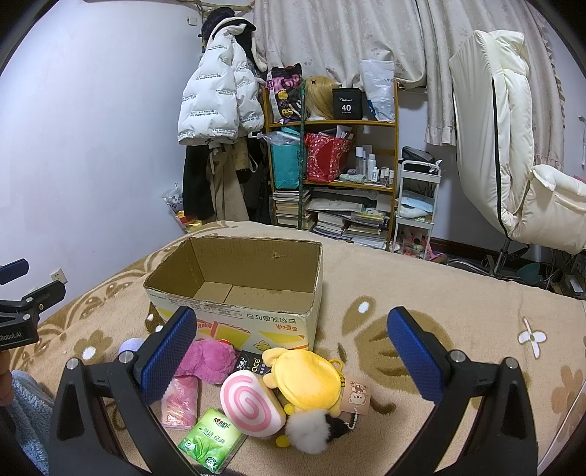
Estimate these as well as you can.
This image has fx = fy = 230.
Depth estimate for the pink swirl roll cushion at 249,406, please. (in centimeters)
18.3cm.
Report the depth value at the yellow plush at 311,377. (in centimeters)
Around 21.7cm.
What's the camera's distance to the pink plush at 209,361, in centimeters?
24.7cm.
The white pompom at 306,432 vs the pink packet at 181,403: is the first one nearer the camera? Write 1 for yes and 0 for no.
1
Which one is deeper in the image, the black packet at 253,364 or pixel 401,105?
The more distant is pixel 401,105.
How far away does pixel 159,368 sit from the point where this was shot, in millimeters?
The camera is 63mm from pixel 159,368.
